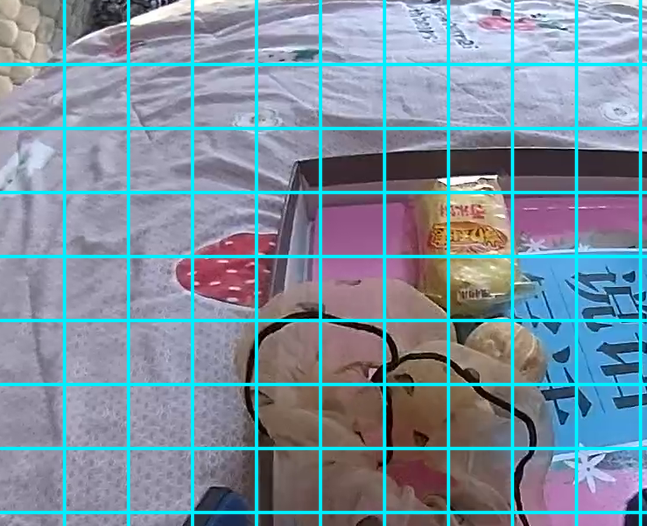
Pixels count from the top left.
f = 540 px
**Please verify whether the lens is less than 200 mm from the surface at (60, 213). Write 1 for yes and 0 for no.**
0

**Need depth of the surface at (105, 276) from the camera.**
The depth is 288 mm.

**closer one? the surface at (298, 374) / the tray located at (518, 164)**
It looks like the surface at (298, 374) is nearer.

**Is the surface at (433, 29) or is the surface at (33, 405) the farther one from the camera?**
The surface at (433, 29) is farther.

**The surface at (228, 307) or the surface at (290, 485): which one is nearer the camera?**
The surface at (290, 485) is closest.

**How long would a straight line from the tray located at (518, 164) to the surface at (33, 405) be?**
The distance is about 281 mm.

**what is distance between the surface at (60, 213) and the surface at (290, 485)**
approx 286 mm

